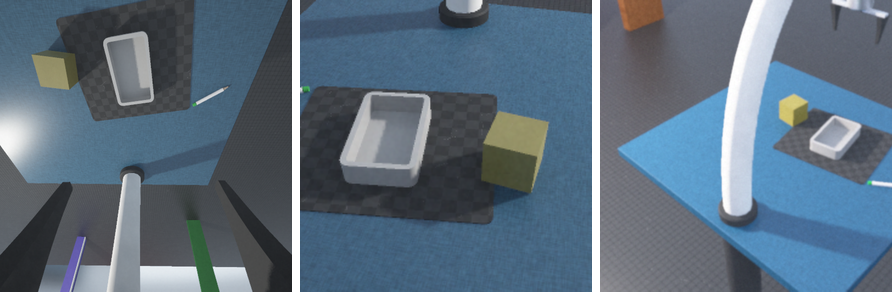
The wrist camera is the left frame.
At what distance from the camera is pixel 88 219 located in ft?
7.49

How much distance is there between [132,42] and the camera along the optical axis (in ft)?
1.04

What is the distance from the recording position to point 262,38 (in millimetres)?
319

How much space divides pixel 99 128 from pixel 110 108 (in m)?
0.07

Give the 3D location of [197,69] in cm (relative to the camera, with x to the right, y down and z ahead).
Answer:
(11.5, -17.4, 35.3)

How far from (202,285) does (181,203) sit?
86.8 centimetres

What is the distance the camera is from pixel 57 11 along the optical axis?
28.7 cm

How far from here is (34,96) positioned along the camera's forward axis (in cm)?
38.6

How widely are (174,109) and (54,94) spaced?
1.013 ft

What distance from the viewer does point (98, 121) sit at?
0.43m

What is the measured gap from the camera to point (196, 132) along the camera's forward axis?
46.1 centimetres

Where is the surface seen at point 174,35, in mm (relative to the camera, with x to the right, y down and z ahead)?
(55, -222, 312)

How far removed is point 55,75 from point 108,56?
0.371ft

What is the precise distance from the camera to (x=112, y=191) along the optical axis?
6.080 ft

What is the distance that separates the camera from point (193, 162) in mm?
537

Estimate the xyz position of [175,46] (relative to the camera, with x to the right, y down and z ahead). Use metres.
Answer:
(0.061, -0.207, 0.324)

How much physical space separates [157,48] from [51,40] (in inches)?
8.65
